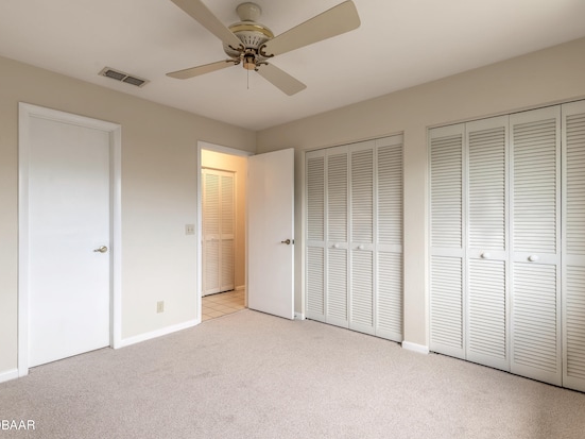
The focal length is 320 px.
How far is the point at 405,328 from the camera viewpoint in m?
2.94

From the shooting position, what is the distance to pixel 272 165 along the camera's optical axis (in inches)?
152

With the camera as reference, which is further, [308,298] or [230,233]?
[230,233]

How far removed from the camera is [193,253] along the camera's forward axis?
3.52 m

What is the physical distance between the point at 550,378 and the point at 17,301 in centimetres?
391

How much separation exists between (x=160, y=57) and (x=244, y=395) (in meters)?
2.45

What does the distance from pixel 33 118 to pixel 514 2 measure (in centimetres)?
337

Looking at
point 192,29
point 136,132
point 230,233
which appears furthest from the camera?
point 230,233

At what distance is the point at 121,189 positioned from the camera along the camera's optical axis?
2917mm

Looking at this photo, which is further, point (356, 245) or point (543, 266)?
point (356, 245)

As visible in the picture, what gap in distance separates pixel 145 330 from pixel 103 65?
2370 millimetres

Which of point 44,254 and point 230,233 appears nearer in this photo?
point 44,254

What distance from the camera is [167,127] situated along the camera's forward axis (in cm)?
328

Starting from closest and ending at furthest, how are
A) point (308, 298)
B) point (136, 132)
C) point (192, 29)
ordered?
point (192, 29)
point (136, 132)
point (308, 298)

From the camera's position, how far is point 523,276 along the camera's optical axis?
2.37 meters

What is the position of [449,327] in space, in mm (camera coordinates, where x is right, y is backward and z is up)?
(1335, -2720, -921)

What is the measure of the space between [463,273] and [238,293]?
11.1 ft

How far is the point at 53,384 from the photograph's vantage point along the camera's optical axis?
225 cm

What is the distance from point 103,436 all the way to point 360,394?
1.54 meters

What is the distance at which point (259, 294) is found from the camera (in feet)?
13.2

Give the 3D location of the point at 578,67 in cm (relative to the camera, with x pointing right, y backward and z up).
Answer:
(189, -212, 101)

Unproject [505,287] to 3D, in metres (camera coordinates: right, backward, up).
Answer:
(1.62, -2.44, -0.52)

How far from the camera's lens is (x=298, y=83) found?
2056 millimetres
